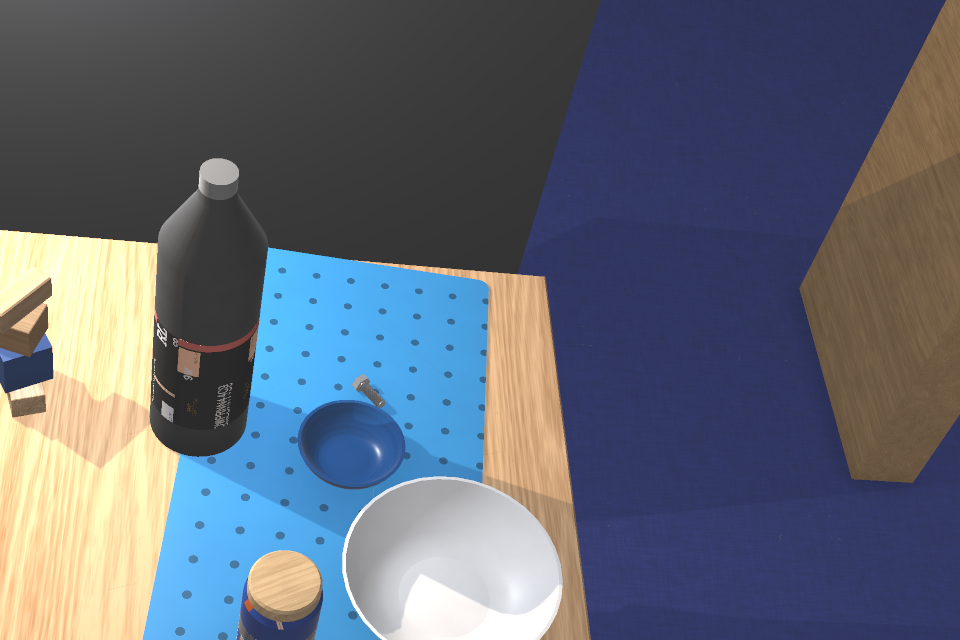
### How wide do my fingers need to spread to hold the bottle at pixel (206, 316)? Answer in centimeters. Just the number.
8

